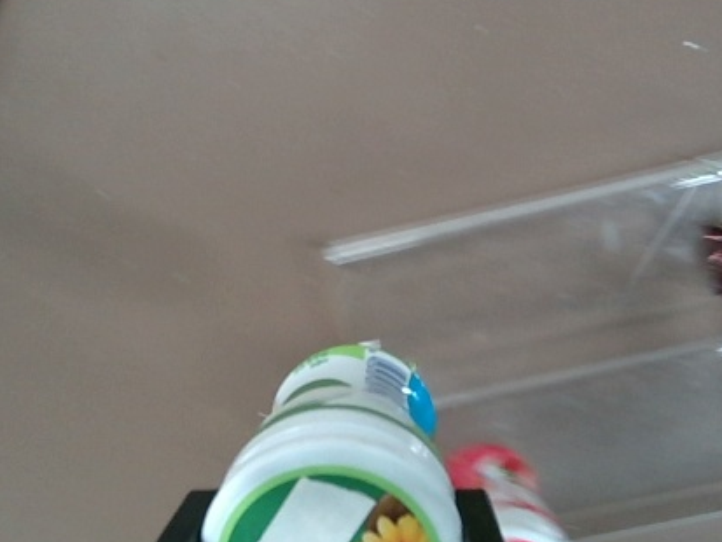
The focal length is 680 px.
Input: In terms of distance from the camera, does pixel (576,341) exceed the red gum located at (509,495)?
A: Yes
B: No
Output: A
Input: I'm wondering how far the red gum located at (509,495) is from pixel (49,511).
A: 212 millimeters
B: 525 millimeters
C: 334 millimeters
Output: C
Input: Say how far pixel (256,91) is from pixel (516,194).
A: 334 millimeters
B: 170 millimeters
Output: B
